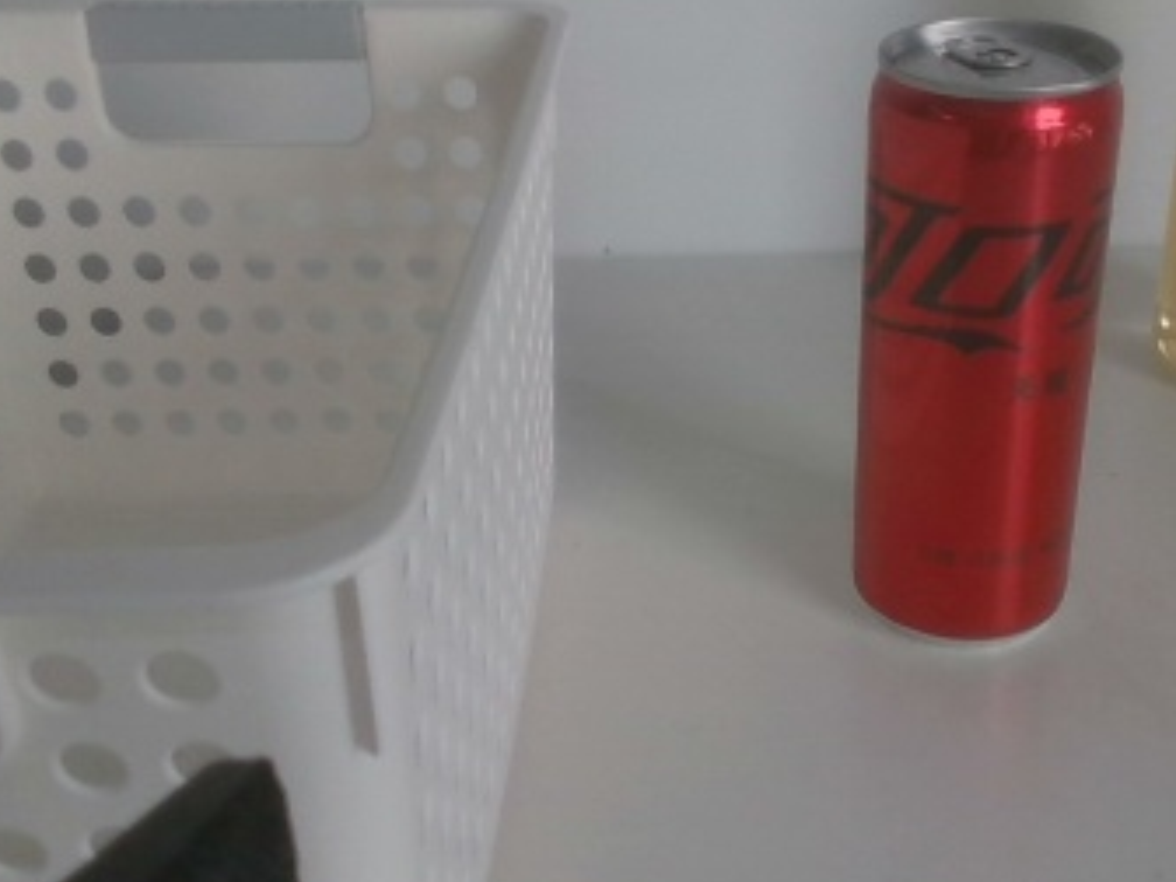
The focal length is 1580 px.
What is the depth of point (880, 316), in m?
0.364
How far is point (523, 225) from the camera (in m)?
0.337
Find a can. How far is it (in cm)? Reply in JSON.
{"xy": [988, 323], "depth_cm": 34.9}
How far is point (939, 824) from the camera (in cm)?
34.5
